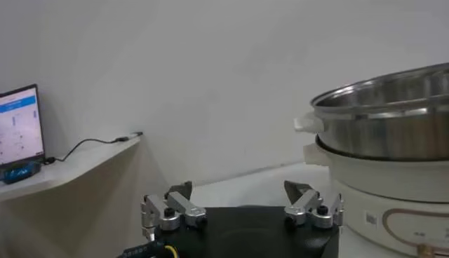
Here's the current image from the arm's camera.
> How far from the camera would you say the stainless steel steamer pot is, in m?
0.257
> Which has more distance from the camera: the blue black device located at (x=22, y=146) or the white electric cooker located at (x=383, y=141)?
blue black device
